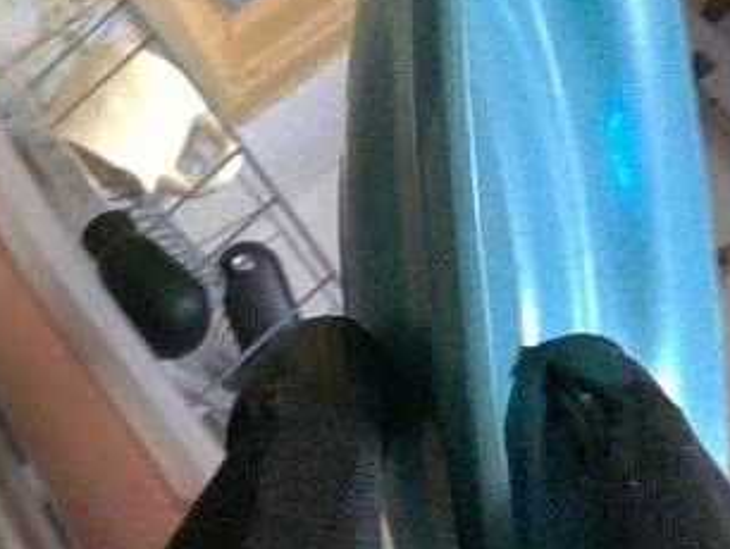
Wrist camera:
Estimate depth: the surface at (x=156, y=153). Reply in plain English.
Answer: From where the picture was taken, the surface at (x=156, y=153) is about 555 mm away.
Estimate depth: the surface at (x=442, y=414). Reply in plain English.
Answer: From where the picture was taken, the surface at (x=442, y=414) is about 79 mm away.
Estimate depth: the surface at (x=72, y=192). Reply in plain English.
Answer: From where the picture was taken, the surface at (x=72, y=192) is about 498 mm away.
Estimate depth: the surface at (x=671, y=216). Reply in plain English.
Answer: From where the picture was taken, the surface at (x=671, y=216) is about 238 mm away.
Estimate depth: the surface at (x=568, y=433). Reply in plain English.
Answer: From where the picture was taken, the surface at (x=568, y=433) is about 80 mm away.
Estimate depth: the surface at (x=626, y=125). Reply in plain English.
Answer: From where the picture was taken, the surface at (x=626, y=125) is about 226 mm away.
